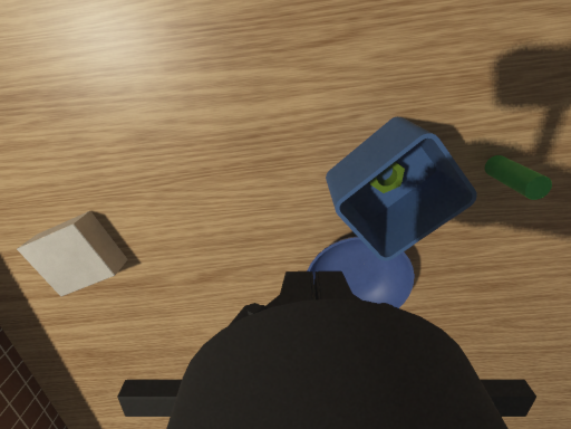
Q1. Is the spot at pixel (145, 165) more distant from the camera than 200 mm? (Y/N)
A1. Y.

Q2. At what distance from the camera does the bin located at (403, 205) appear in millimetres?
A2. 346 mm.

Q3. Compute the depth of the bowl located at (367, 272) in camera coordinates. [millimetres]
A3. 401 mm.

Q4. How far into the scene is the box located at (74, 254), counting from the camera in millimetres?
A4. 357 mm.

